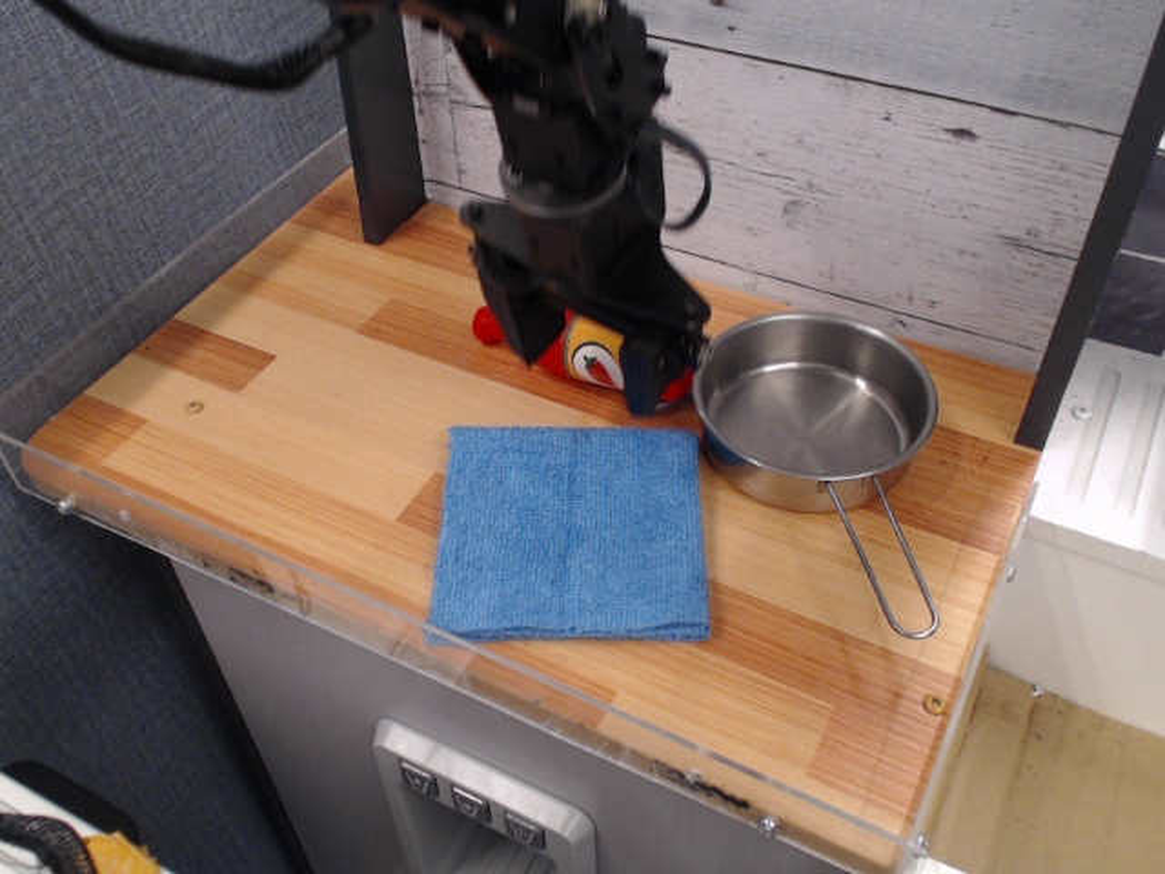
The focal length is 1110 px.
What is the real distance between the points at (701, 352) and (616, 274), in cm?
4.0
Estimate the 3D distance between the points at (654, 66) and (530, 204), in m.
0.055
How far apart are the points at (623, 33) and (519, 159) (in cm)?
5.3
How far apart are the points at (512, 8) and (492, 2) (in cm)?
0.5
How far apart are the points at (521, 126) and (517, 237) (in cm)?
7.2
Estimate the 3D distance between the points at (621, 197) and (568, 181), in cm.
3.1
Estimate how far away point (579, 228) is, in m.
0.350
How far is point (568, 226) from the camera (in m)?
0.352
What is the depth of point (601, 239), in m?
0.362
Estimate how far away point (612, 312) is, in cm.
39.4
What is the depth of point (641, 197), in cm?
37.2
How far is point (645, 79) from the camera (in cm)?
32.7
